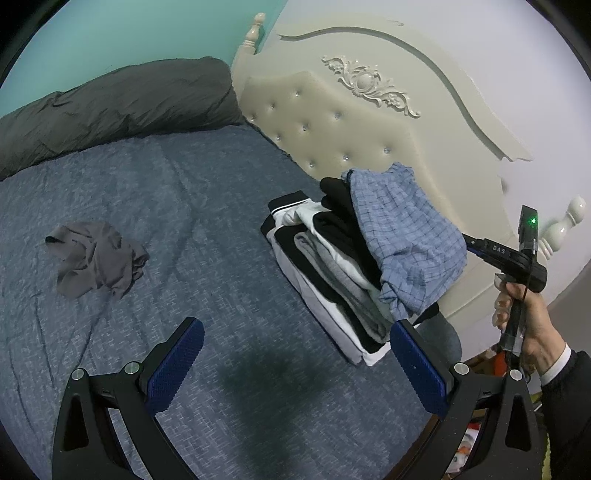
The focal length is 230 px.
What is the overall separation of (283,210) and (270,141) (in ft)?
1.599

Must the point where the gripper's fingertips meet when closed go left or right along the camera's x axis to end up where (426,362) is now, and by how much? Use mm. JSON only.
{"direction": "right", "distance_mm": 53}

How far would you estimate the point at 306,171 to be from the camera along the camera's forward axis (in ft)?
2.558

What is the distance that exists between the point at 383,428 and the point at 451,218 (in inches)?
20.58

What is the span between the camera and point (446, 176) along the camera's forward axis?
1.580 feet

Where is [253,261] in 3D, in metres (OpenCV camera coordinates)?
(-0.092, 0.021, 0.492)

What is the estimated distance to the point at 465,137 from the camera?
402 mm

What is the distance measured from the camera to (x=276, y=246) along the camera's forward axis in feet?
1.617

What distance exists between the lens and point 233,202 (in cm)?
58.2

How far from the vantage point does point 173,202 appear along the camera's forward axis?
0.502m

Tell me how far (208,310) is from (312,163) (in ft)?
1.944

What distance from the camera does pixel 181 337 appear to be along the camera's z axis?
9.0 centimetres

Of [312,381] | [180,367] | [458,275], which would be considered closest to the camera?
[180,367]

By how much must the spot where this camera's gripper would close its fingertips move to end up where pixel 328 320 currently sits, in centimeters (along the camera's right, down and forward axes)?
(5.9, 8.8, 26.4)

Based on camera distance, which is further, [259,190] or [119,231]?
[259,190]

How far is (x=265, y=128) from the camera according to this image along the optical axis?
0.838 metres

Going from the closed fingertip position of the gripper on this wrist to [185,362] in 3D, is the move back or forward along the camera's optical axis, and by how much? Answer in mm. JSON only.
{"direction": "back", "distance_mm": 41}

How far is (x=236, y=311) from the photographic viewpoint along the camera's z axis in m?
0.402

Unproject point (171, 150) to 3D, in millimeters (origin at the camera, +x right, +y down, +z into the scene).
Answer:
(-408, -333, 620)

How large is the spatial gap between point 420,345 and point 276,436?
323mm

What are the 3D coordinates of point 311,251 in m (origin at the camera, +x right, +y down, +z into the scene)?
(0.028, 0.000, 0.417)

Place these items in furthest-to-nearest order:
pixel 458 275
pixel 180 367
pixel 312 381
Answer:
pixel 312 381, pixel 458 275, pixel 180 367

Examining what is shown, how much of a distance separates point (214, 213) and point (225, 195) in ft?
0.257

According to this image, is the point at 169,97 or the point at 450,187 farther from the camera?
the point at 169,97

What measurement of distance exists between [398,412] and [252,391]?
29.5cm

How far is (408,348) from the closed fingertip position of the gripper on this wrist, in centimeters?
6.7

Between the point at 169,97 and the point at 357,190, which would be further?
the point at 169,97
